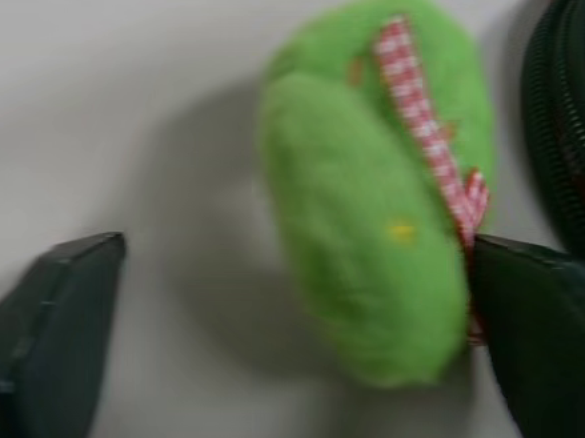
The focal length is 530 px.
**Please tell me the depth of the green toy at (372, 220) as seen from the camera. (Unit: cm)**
It's 7.7 cm away.

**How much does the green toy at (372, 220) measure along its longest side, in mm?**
72 mm end to end.

